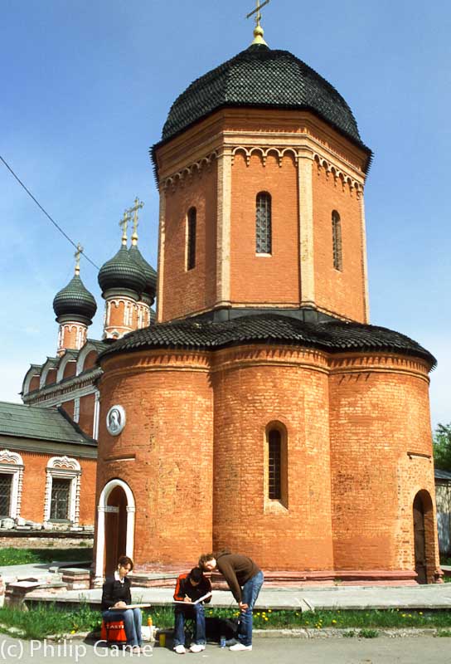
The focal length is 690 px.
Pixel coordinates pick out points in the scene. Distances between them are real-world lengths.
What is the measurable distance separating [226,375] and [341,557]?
13.3ft

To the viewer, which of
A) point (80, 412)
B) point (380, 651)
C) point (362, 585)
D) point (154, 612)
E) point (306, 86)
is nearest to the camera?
point (380, 651)

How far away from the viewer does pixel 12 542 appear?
884 inches

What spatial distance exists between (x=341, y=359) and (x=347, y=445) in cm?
171

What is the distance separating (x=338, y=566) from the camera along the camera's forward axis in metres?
12.9

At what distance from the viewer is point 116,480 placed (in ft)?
44.2

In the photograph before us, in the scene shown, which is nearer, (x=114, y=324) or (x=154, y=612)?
(x=154, y=612)

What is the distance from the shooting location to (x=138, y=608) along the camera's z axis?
7.37 m

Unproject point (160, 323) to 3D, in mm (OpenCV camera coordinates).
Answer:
(-1557, -208, 16391)

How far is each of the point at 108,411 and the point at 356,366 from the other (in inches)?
204

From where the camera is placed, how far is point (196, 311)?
623 inches

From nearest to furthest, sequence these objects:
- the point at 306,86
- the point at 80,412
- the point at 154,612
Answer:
the point at 154,612 < the point at 306,86 < the point at 80,412

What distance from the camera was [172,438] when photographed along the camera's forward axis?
13.2 meters

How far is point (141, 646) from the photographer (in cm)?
726

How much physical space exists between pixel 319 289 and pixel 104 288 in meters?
22.2

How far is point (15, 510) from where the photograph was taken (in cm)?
2584

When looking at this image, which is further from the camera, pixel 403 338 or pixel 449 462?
pixel 449 462

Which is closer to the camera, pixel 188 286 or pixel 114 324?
pixel 188 286

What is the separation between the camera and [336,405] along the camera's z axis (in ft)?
44.9

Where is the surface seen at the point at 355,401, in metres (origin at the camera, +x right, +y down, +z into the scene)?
(2.57, 1.37, 13.58)

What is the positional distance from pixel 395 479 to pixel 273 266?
534 cm

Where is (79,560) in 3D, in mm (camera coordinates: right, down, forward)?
(-4011, 6261, 18781)

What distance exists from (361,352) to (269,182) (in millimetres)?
4676
